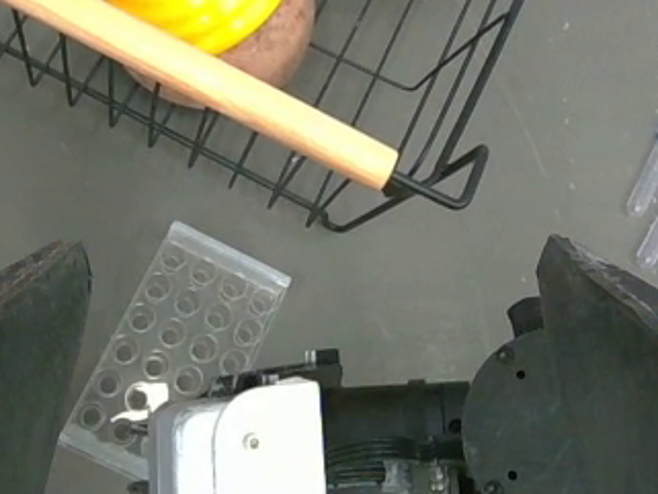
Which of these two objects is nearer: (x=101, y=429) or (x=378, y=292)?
(x=101, y=429)

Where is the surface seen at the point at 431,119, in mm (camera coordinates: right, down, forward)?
(70, -87, 545)

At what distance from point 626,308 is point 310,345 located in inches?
15.36

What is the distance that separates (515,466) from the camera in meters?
0.226

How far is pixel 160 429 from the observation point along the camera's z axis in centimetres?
23.2

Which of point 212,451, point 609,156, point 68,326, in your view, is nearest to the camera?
point 68,326

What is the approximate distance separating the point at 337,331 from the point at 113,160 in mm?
172

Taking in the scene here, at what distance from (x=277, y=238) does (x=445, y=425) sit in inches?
9.02

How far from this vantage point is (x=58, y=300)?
13.3 centimetres

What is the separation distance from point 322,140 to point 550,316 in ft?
0.578

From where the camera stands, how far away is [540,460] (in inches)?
8.80

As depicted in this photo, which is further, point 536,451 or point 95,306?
point 95,306

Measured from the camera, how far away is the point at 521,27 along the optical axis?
577mm

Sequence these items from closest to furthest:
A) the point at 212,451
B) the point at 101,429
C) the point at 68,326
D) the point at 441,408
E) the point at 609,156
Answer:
the point at 68,326 < the point at 212,451 < the point at 441,408 < the point at 101,429 < the point at 609,156

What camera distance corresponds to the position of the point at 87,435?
1.472 feet

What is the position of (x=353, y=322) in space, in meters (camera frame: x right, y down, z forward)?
(0.015, 0.046, 0.503)

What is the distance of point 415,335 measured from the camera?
51.1 centimetres

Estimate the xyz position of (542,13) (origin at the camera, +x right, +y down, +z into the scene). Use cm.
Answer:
(15.8, -17.4, 58.4)

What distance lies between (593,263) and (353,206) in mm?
392

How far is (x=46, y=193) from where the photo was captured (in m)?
0.472

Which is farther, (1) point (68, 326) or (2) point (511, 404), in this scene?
(2) point (511, 404)

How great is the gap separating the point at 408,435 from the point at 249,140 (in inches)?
10.27

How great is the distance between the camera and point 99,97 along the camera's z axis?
1.560 feet
